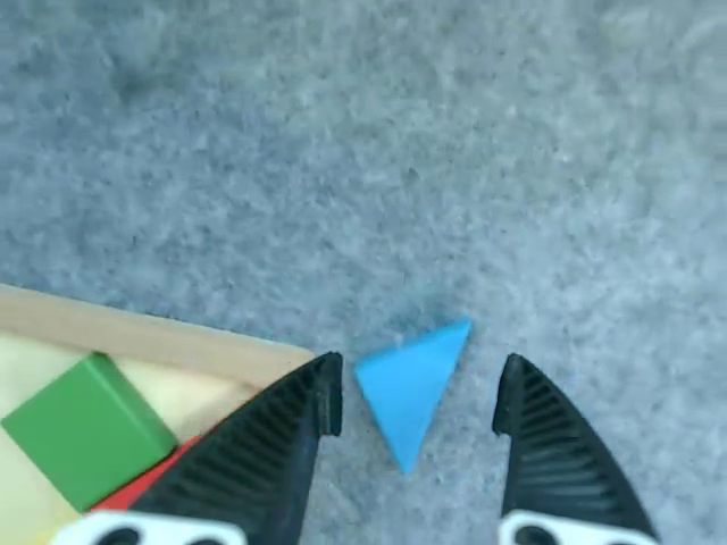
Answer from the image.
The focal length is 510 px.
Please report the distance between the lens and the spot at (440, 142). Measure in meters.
around 0.131 meters
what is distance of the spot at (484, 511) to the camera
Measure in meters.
around 0.151 meters
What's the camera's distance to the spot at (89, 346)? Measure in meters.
around 0.140 meters
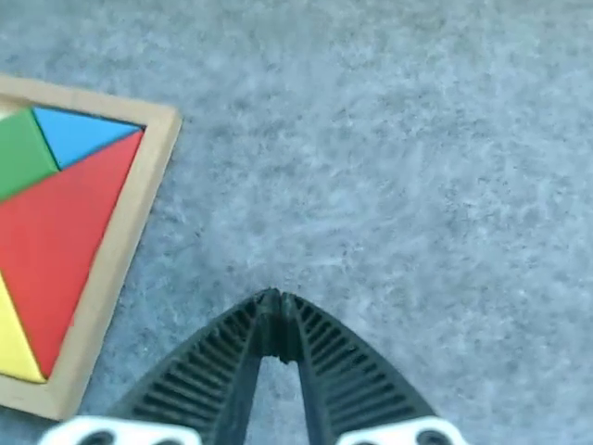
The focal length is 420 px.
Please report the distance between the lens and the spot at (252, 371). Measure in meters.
around 0.103 meters
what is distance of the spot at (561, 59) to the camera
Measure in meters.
around 0.189 meters
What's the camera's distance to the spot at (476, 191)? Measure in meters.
around 0.167 meters
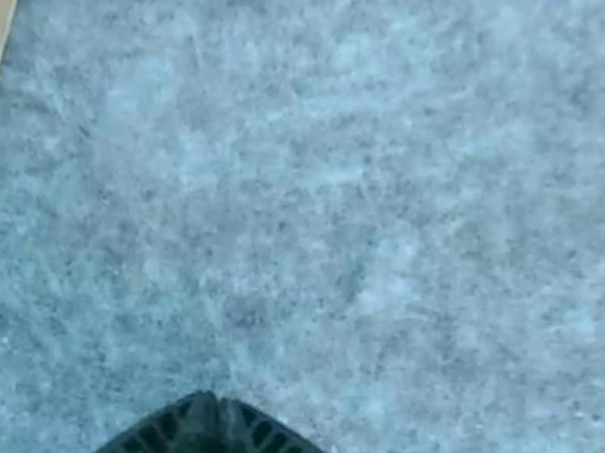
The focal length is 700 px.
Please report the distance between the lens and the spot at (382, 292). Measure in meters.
around 0.135 meters
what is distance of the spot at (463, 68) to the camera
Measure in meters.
around 0.145 meters
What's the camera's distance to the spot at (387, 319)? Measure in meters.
around 0.134 meters
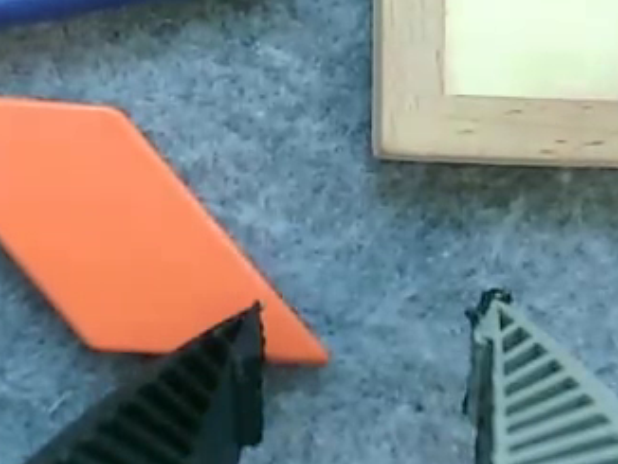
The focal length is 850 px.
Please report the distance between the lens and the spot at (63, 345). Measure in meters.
around 0.129 meters
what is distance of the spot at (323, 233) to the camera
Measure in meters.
around 0.133 meters
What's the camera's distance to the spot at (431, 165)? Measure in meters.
around 0.135 meters
